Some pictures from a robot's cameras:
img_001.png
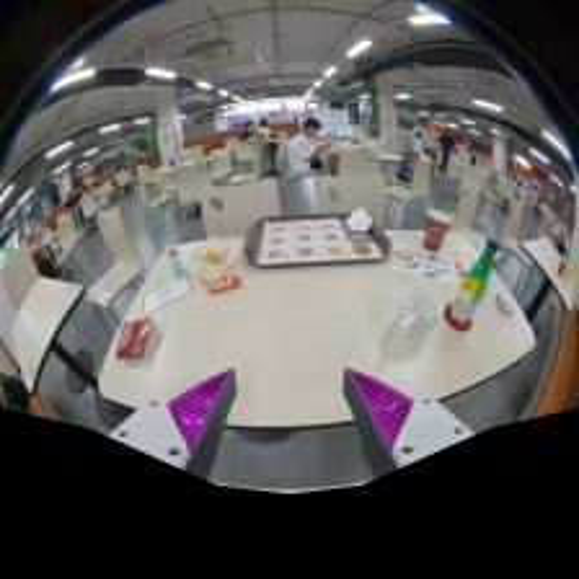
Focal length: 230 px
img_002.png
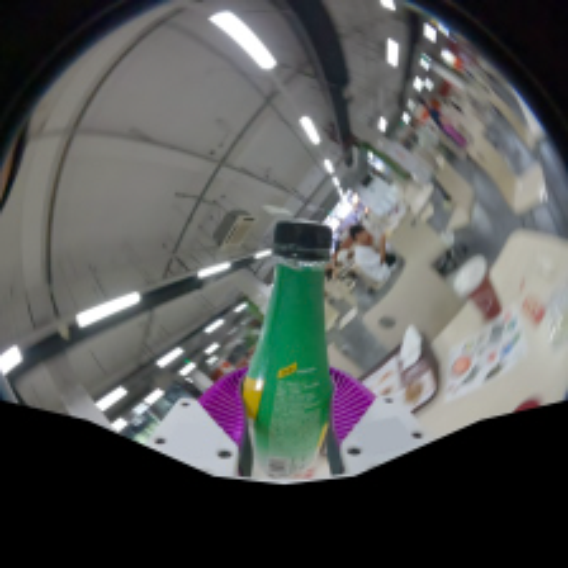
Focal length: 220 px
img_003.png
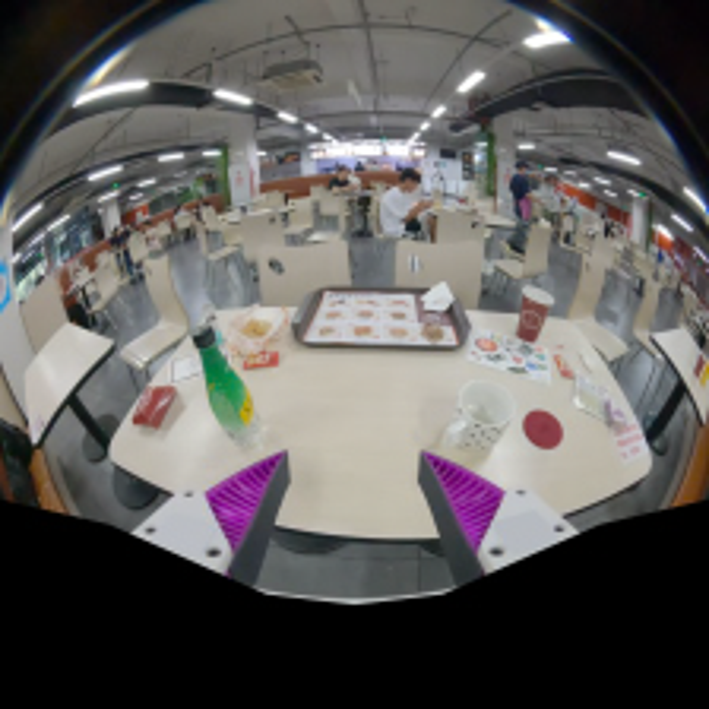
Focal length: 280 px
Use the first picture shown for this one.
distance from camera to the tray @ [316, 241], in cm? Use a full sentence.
The camera is separated from the tray @ [316, 241] by 67.6 cm.

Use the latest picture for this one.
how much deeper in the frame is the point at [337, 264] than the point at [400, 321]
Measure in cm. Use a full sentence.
How much farther the point at [337, 264] is than the point at [400, 321] from the camera: 26.1 cm.

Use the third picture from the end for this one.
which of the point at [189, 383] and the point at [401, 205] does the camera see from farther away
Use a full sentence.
Between the point at [189, 383] and the point at [401, 205], the object deeper in the scene is the point at [401, 205].

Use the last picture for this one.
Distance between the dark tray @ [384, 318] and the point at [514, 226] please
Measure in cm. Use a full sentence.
The actual distance between the dark tray @ [384, 318] and the point at [514, 226] is close to 218.7 cm.

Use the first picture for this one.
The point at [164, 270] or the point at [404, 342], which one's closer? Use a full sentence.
Comparing the point at [404, 342] with the point at [164, 270], the nearer to the camera is the point at [404, 342].

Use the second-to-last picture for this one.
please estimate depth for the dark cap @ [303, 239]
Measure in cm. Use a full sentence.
The distance from the camera to the dark cap @ [303, 239] is 9.4 cm.

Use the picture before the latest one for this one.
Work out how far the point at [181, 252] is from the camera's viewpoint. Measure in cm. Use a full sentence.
The point at [181, 252] appears at a camera distance of 449.9 cm.

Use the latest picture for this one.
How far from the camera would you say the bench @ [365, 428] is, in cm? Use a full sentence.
The bench @ [365, 428] is at a depth of 43.9 cm.

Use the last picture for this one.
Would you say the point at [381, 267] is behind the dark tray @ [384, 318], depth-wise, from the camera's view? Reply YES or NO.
YES

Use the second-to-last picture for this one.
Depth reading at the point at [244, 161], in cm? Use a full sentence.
From the lens, the point at [244, 161] is about 399.9 cm away.

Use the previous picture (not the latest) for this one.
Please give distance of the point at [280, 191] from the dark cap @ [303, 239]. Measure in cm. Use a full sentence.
The vector from the point at [280, 191] to the dark cap @ [303, 239] has a length of 642.6 cm.

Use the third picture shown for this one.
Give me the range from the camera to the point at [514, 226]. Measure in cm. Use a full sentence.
From where the picture was taken, the point at [514, 226] is about 202.6 cm away.

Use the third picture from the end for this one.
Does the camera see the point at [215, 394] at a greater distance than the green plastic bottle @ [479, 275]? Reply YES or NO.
NO

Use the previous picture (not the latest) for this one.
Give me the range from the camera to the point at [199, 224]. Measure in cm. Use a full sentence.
The point at [199, 224] lies at roughly 439.2 cm from the camera.

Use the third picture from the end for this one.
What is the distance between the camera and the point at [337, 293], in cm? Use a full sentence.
The range from the camera to the point at [337, 293] is 51.6 cm.

